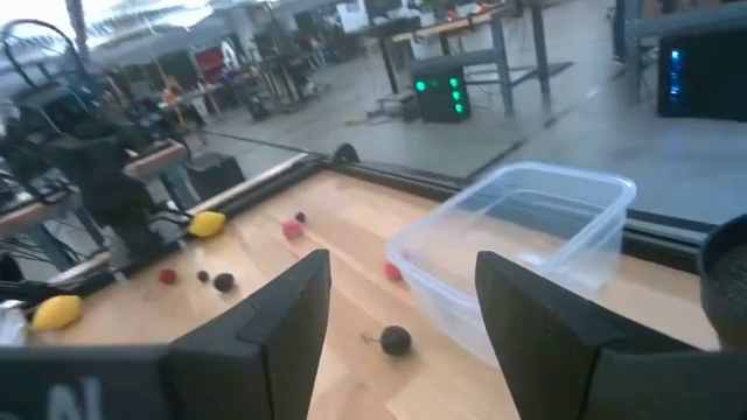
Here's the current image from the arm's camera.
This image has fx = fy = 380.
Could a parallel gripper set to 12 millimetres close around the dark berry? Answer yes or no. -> no
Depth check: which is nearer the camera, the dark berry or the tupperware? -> the dark berry
